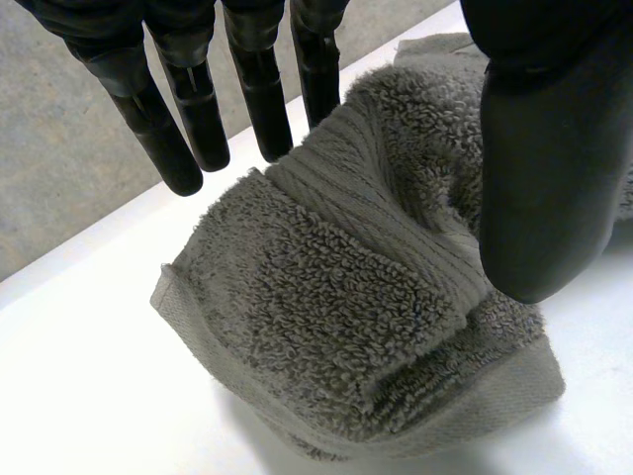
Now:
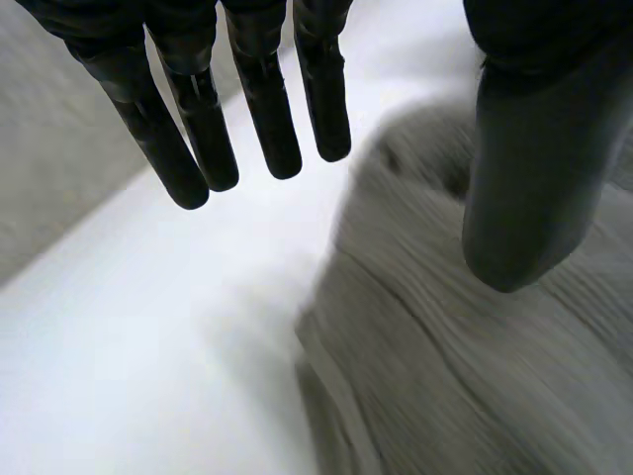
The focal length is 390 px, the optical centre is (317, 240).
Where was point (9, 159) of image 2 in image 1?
[105, 113]
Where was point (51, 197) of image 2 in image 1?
[135, 155]
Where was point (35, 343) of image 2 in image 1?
[93, 286]
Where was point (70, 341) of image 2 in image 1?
[123, 289]
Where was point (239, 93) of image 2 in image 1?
hidden
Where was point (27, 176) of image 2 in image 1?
[117, 131]
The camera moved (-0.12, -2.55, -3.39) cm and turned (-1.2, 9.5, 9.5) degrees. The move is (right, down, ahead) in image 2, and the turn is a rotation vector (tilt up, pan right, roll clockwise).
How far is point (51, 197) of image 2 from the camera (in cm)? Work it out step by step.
In image 1: (135, 155)
Lens distortion: small
With the camera's turn undone = (135, 155) rotated by (1.2, -9.5, -9.5) degrees = (34, 178)
Disparity in y = 178 - 197 = -19 px
Pixels from centre = 178 - 240 = -62 px
Depth = (focal length × move down - pixels from centre × move ahead) / disparity = (390 × (-2.55) - (-62) × (-3.39)) / (-19) = (-994.5 - 210.18) / (-19) = -1204.68 / (-19) = 63.4 cm
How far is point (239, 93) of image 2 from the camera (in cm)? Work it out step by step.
In image 1: hidden, so can't triangulate
Depth ≈ 76.5 cm
